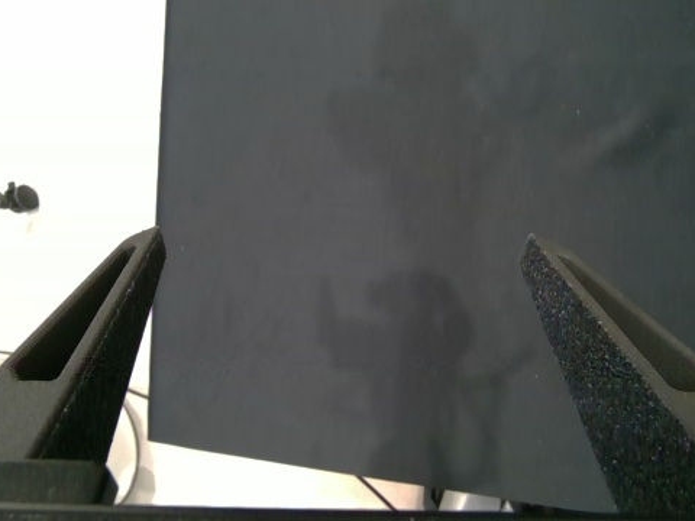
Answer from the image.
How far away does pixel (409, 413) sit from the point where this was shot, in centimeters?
42.5
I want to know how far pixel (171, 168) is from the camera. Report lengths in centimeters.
44.9
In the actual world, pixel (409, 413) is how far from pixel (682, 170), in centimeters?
29.8
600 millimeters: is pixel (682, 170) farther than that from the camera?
no
